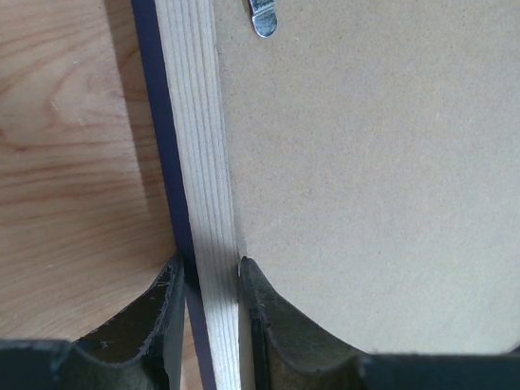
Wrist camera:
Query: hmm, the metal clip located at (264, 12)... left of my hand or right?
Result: right
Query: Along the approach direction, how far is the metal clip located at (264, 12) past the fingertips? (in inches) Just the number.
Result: 1.8
